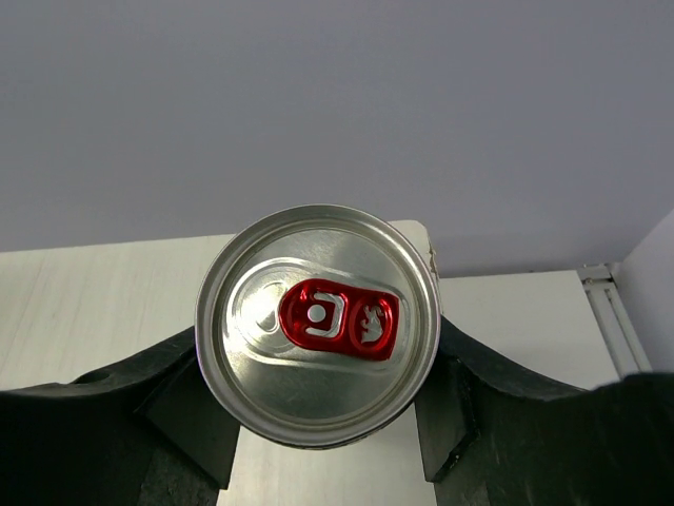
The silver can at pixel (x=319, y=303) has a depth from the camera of 9.2 cm.
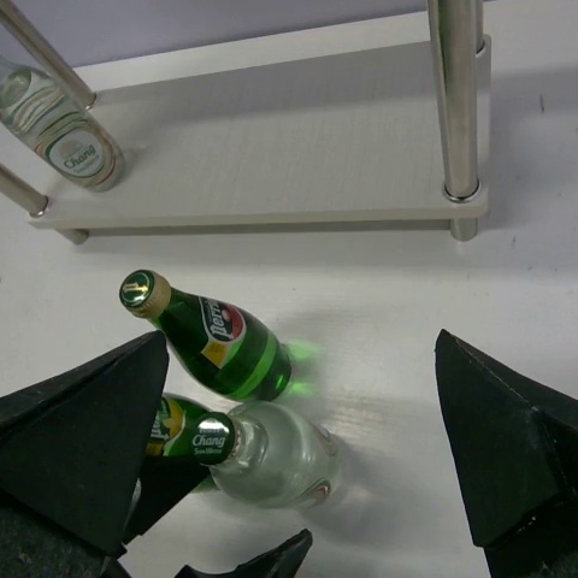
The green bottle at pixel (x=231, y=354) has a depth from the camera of 33.8 cm.
